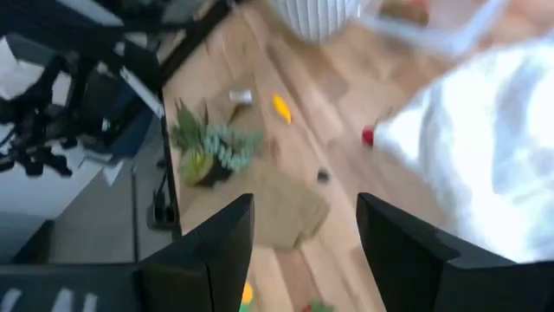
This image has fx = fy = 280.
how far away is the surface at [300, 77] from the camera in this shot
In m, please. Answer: I'd say 0.478 metres.
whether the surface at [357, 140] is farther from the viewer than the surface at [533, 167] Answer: Yep.
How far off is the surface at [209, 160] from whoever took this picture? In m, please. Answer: It's about 0.447 metres away.
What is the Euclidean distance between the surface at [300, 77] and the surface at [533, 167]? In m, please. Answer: Straight line: 0.336 metres.
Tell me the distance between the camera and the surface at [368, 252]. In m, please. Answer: Around 0.094 metres.
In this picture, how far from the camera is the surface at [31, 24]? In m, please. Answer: Its depth is about 0.588 metres.
